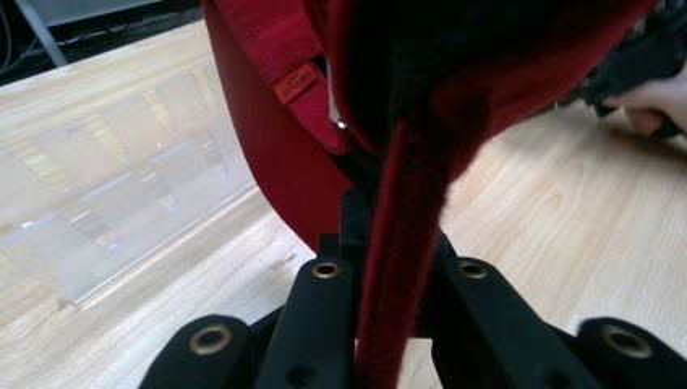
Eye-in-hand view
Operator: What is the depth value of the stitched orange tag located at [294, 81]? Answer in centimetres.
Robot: 14.2
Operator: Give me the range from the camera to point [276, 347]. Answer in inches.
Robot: 2.1
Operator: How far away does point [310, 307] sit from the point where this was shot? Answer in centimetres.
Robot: 6.4
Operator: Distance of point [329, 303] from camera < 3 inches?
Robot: yes
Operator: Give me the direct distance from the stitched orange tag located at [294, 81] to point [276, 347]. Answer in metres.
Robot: 0.112
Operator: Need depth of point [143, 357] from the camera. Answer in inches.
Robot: 8.2
